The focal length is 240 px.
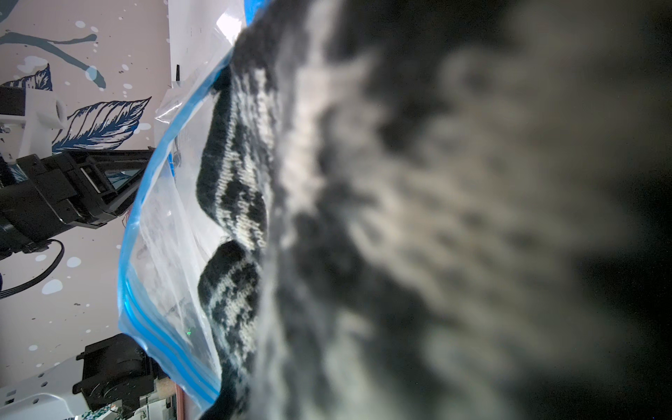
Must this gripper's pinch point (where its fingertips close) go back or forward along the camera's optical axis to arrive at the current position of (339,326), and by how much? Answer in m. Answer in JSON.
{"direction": "back", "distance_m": 0.037}

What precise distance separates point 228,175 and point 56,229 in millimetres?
265

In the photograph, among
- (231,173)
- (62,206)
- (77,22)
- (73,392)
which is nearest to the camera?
(231,173)

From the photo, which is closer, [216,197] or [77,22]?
[216,197]

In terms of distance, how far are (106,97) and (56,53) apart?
0.096 meters

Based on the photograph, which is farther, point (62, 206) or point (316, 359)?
point (62, 206)

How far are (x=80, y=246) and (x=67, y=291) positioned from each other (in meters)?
0.105

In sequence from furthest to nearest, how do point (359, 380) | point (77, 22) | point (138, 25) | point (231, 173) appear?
1. point (138, 25)
2. point (77, 22)
3. point (231, 173)
4. point (359, 380)

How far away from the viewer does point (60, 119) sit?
50.8cm

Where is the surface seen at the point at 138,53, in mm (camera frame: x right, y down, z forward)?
(-478, -348, 568)

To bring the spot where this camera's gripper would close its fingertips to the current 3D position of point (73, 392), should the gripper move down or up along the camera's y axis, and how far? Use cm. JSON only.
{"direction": "down", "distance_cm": 18.4}

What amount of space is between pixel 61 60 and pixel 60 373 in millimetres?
565

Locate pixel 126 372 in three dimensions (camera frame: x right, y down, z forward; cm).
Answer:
(-31.6, 23.2, 35.5)

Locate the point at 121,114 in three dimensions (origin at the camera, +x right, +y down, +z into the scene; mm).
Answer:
(-519, -209, 567)

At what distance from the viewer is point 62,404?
314mm

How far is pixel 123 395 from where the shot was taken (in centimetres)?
34.8

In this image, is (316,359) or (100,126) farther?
(100,126)

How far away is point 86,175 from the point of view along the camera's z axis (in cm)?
23.7

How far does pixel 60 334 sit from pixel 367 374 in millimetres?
874

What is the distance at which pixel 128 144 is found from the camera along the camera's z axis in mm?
585

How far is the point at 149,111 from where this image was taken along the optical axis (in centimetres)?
59.9

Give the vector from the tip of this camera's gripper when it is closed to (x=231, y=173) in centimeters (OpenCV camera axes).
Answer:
(-4.9, -6.5, 1.3)

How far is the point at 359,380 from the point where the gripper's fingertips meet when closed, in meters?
0.046

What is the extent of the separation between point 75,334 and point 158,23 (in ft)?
2.432

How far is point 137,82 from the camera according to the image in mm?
576

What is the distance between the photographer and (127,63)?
1.835 ft

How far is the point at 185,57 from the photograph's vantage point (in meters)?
0.424
